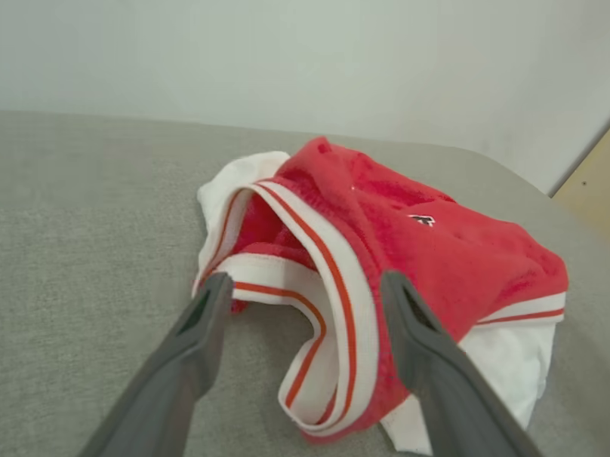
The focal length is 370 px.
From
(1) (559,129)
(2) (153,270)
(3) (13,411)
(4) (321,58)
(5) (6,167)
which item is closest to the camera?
(3) (13,411)

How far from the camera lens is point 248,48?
54.5 cm

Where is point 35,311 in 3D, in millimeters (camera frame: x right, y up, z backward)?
(-118, -36, -158)

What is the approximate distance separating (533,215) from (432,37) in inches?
16.18

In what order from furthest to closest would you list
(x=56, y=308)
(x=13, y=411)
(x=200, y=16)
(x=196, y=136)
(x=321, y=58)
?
(x=321, y=58) → (x=200, y=16) → (x=196, y=136) → (x=56, y=308) → (x=13, y=411)

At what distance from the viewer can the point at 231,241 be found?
18.3 centimetres

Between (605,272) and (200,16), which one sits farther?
(200,16)

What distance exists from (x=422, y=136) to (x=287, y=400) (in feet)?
2.646

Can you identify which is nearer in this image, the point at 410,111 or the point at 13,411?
the point at 13,411

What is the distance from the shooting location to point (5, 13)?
0.388 meters

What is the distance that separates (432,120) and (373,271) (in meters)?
0.783

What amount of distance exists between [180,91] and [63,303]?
0.447m

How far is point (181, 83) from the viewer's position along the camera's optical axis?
53.2 cm

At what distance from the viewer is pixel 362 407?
135 millimetres

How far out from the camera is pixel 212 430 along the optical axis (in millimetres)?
147

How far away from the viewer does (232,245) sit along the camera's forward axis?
0.184 metres

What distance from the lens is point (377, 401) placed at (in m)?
0.138

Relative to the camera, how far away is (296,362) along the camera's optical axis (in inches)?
5.95

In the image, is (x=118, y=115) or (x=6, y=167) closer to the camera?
(x=6, y=167)

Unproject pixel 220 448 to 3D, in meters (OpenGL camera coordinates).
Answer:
(-0.033, -0.086, -0.143)

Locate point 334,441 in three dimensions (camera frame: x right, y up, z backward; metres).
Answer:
(0.012, -0.092, -0.161)

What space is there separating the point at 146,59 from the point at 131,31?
3.9 centimetres
